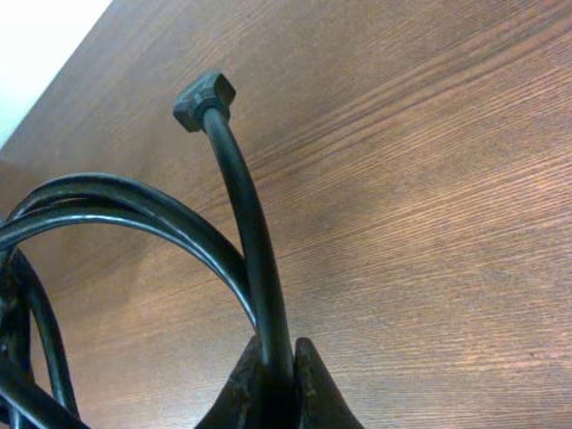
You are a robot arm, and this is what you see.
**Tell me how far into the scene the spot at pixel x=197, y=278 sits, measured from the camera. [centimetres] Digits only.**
41.7

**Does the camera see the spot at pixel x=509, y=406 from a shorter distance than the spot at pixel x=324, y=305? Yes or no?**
Yes

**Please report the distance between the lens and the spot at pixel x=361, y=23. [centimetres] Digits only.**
31.5

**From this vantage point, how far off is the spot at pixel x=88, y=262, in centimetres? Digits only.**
57.9

